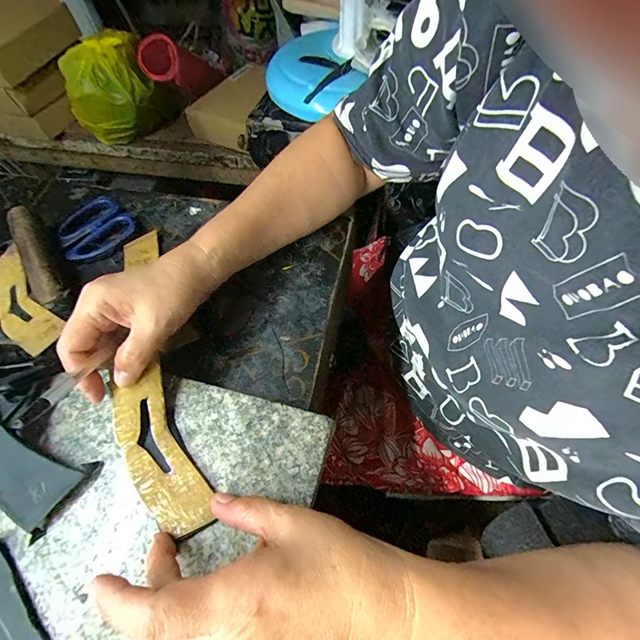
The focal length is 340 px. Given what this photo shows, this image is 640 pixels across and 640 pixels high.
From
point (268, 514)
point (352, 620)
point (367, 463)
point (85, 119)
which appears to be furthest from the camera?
point (85, 119)

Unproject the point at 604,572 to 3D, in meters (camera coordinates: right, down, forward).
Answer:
(0.166, 0.147, 0.198)

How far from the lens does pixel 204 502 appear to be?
8.70 inches

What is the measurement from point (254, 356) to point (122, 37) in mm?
940

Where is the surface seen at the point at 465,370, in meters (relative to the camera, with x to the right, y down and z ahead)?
(0.114, 0.039, 0.266)

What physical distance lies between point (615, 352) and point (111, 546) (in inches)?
11.90

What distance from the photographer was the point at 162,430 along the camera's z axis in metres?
0.245

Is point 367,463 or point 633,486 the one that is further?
point 367,463

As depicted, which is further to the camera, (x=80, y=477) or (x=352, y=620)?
(x=80, y=477)

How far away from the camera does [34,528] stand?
219 millimetres

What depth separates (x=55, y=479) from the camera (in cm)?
22.9

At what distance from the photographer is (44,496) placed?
0.225m

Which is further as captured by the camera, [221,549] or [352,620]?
[221,549]

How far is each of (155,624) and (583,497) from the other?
9.22 inches

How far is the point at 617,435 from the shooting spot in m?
0.166

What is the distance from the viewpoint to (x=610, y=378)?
0.158 m

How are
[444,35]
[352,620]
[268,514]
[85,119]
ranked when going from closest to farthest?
1. [352,620]
2. [268,514]
3. [444,35]
4. [85,119]

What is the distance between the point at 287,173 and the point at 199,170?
2.489 feet

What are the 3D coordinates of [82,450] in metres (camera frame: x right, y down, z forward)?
(-0.174, 0.095, 0.248)

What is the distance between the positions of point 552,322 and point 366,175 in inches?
9.26

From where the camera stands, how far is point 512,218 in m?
0.205

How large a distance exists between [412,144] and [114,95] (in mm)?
863

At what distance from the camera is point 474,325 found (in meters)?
0.261
